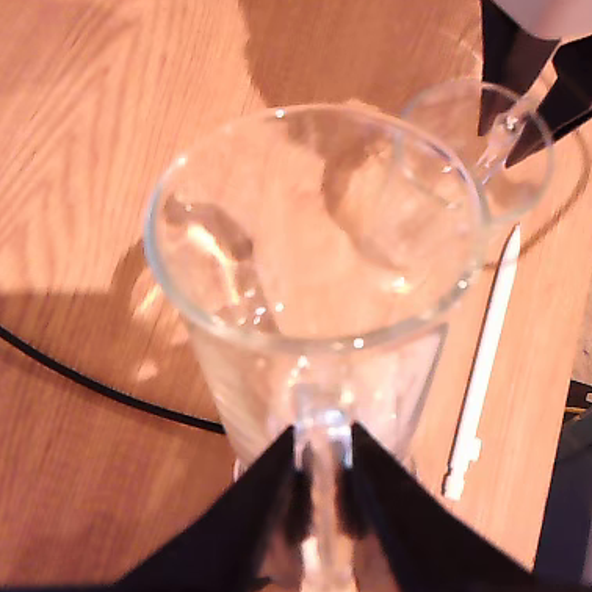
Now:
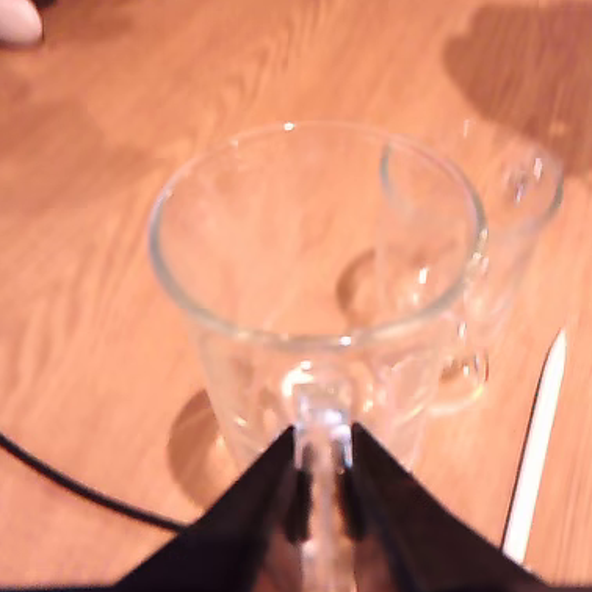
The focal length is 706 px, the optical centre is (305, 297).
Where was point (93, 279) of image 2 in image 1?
[81, 176]
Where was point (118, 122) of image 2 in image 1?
out of view
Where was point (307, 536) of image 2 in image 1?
moved
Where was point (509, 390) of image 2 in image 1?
[470, 285]
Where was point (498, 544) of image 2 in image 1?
[457, 420]
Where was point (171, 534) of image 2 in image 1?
[198, 427]
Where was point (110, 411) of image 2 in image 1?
[125, 318]
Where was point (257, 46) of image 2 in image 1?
out of view
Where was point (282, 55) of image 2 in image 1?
out of view
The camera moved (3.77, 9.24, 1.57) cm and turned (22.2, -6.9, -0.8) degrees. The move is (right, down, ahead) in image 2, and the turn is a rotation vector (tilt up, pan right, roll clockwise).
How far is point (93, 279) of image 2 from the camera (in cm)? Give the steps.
Match in image 1: (81, 176)
Lens distortion: small
Corrected for the turn = (81, 176) rotated by (-22.2, 6.9, 0.8) degrees = (171, 450)
Shift in y = 450 - 279 = 171 px
Pixels from centre = 450 - 297 = 153 px
Depth = (focal length * move down - pixels from centre * move ahead) / shift = (706 * 9.24 - 153 * 1.57) / 171 = (6523.44 - 240.21) / 171 = 6283.23 / 171 = 36.7 cm
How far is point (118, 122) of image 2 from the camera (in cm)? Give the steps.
Match in image 1: out of view, so can't triangulate
Depth ≈ 45.7 cm
